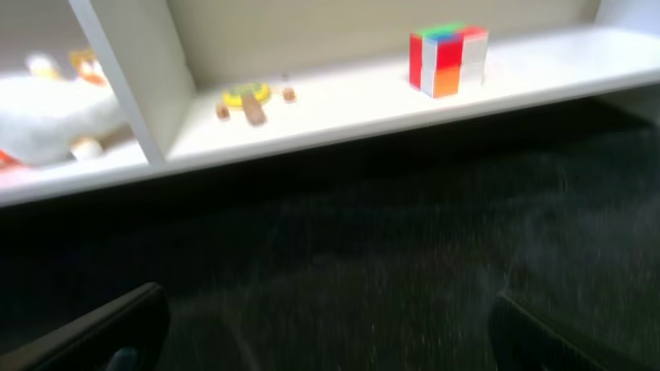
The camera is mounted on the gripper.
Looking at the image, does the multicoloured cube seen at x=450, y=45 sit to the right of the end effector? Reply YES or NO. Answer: YES
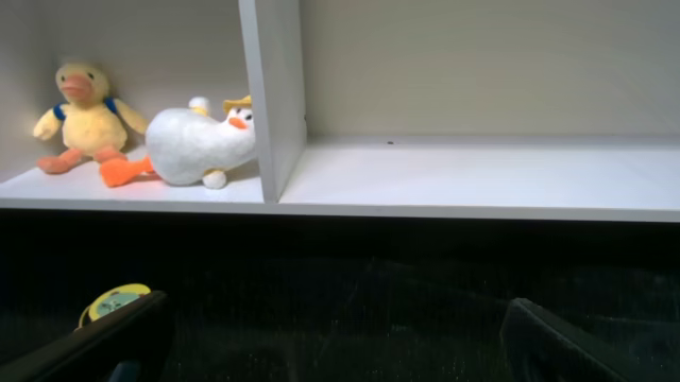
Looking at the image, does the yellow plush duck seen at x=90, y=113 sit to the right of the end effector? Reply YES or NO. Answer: NO
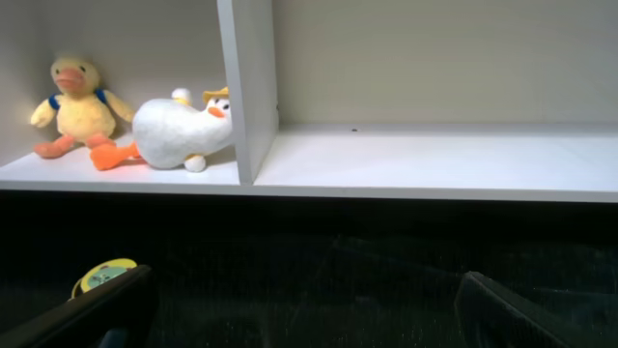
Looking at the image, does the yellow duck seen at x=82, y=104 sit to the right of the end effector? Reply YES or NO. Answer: NO
